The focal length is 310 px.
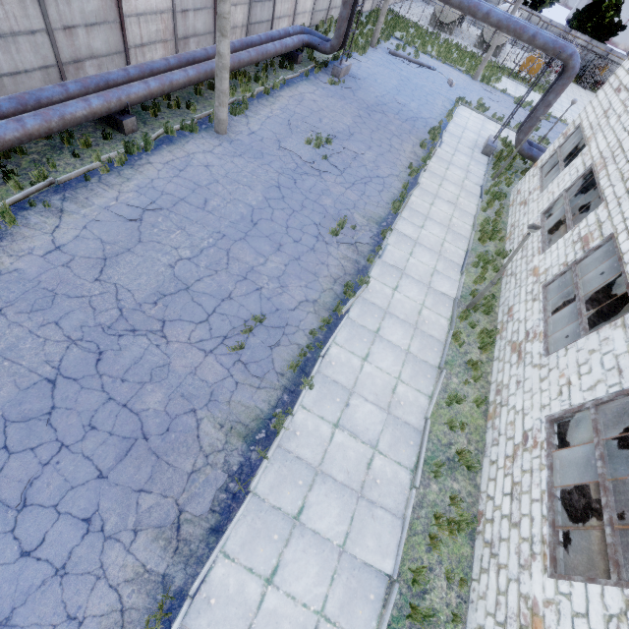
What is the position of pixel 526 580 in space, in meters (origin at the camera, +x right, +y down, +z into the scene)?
(3.49, 4.38, 5.18)

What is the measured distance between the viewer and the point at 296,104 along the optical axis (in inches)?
626

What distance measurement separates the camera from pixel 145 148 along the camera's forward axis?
10.7 metres

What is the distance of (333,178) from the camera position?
12992 mm

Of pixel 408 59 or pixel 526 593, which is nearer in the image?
pixel 526 593

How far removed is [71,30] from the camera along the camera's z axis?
10555mm

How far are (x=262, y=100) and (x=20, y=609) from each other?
18.1m

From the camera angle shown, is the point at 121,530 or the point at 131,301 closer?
the point at 121,530

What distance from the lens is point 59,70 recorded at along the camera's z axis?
10.9m

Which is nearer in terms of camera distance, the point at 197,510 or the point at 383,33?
the point at 197,510

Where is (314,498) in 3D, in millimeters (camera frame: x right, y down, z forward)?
(-10, 3669, 6262)

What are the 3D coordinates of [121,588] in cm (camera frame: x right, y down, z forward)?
(-300, 425, 488)

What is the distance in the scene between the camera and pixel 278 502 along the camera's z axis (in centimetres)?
607

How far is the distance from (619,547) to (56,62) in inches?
734

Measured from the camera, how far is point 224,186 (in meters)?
10.9

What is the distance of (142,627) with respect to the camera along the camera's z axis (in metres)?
4.71

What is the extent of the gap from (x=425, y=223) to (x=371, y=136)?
6.54 metres

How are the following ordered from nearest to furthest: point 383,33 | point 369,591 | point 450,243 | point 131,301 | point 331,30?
point 369,591, point 131,301, point 450,243, point 331,30, point 383,33

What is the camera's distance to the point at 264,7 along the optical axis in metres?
18.4

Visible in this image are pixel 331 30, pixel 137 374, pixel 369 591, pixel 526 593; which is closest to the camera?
pixel 526 593

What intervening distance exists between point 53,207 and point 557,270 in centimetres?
1412

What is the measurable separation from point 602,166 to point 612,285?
233 inches

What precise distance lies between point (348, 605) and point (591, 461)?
7.08m
